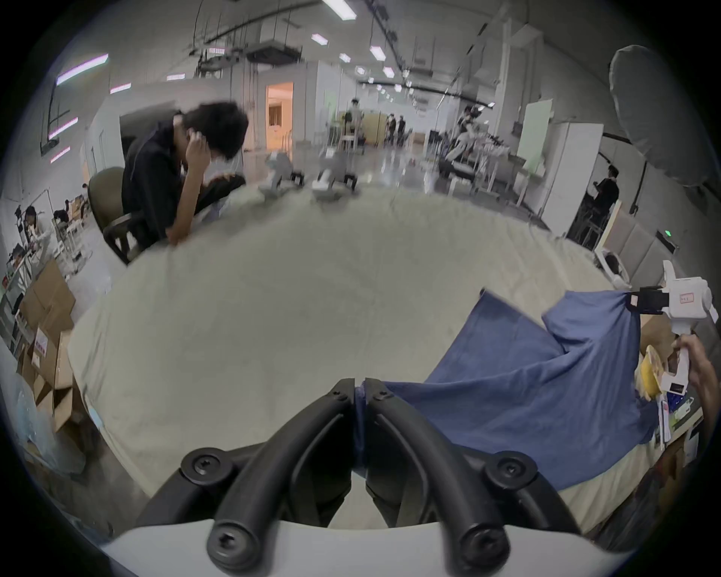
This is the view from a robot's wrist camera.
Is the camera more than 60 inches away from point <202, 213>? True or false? false
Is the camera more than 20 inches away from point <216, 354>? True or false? false
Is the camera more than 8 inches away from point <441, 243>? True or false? true
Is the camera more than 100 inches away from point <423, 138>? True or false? true
